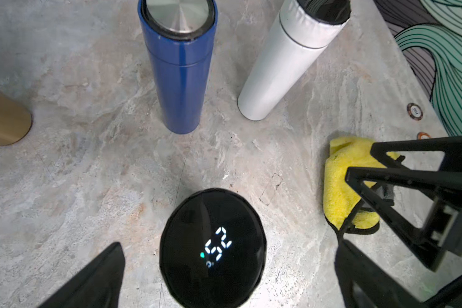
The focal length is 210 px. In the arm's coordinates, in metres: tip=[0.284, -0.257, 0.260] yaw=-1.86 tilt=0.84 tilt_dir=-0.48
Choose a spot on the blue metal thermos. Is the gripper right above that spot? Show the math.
Blue metal thermos: pixel (180, 66)
Spot straight below the gripper: (197, 221)
Error right in the picture: about -0.032 m
Error up in the picture: about 0.127 m
Picture right, in the arm's axes = (cos(yaw), sin(yaw)) = (cos(-1.86), sin(-1.86)) = (-0.285, -0.958)
Picture up, in the arm's axes = (-sin(yaw), cos(yaw)) = (0.958, -0.285)
Move = error right * picture right + error up * picture up = -0.032 * (-0.285, -0.958) + 0.127 * (0.958, -0.285) = (0.131, -0.006) m
Target = tip + move = (0.284, -0.257) + (0.131, -0.006) = (0.415, -0.263) m
Length of the move = sqrt(0.131^2 + (-0.006)^2) = 0.131 m
Lined up (within 0.02 m)? 0.131 >= 0.02, so no
